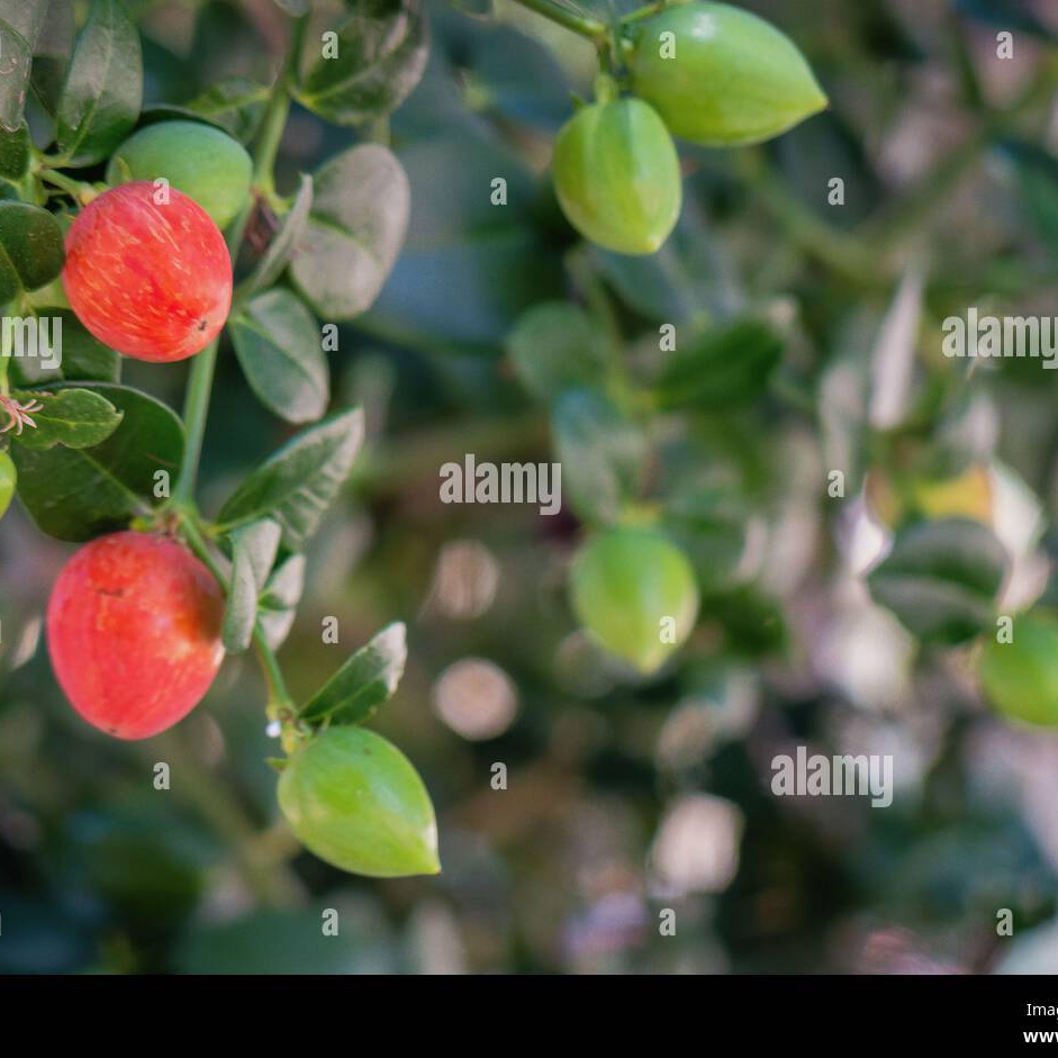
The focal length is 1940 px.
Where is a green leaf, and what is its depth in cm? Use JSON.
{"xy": [352, 232], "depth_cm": 39.3}
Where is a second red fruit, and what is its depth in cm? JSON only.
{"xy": [134, 632], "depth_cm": 34.9}
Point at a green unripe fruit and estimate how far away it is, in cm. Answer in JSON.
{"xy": [359, 805], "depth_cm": 34.7}
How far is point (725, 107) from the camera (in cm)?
37.6
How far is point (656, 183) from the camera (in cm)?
36.7
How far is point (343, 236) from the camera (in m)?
0.392
